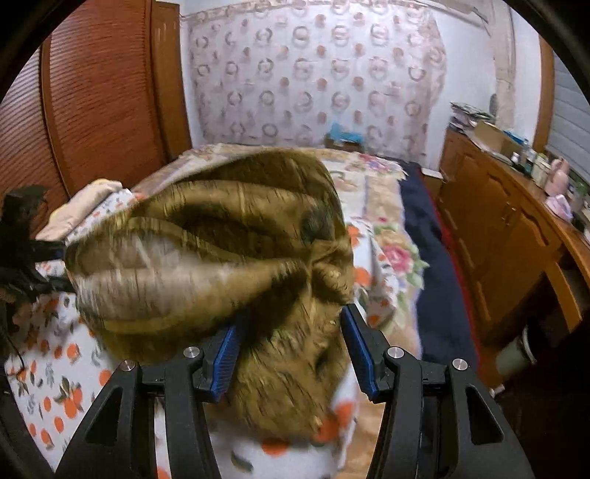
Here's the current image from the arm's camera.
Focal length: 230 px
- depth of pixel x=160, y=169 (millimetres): 1189
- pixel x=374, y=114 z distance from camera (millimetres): 1547
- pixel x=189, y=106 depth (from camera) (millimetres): 1743
